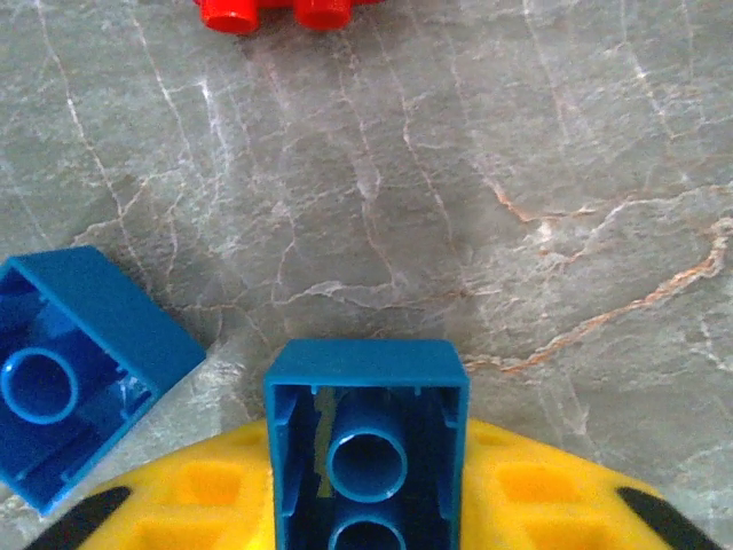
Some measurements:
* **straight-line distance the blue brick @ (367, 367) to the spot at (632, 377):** 57 mm
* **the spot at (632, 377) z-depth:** 90 mm
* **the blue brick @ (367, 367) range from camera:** 73 mm
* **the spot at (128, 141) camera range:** 87 mm
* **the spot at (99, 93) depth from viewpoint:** 86 mm
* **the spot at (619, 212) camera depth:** 85 mm
